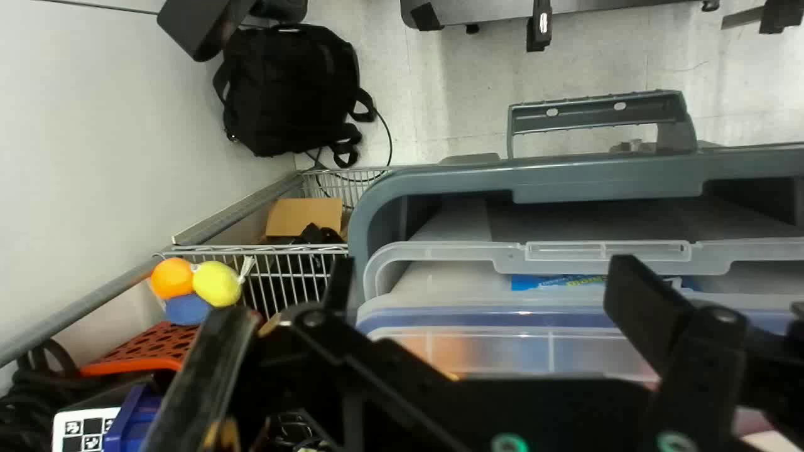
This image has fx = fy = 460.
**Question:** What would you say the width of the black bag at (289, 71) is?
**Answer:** 0.45 m

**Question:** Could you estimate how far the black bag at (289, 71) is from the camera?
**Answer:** 1.11 m

